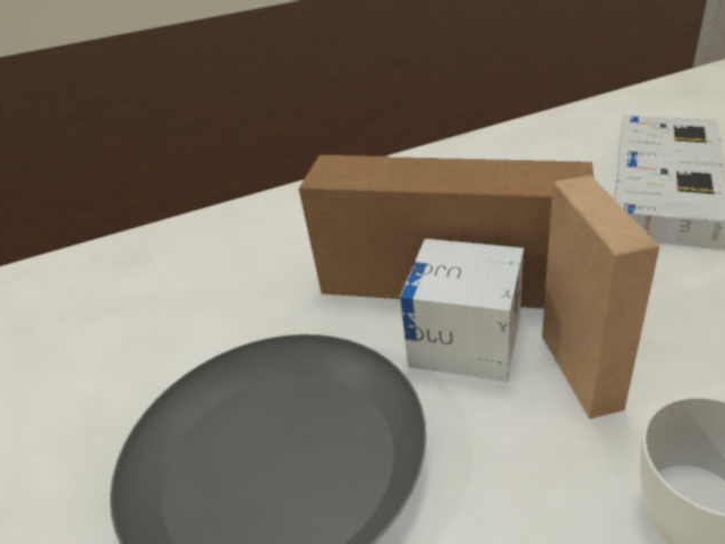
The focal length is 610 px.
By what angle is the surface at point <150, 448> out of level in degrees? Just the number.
42
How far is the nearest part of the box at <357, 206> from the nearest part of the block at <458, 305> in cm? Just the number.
0.5
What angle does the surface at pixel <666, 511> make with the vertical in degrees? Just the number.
7
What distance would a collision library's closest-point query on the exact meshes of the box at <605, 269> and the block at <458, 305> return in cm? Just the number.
1.7
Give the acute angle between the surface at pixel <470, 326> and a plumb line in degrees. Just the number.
0
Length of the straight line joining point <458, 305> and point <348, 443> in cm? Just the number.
10.4
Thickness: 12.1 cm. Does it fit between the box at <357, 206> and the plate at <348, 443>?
No
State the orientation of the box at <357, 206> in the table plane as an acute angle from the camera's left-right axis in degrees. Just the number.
15
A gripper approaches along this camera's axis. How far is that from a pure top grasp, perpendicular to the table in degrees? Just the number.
53
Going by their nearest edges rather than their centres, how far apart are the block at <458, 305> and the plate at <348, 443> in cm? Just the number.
1.6
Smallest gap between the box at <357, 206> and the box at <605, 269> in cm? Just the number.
2.0
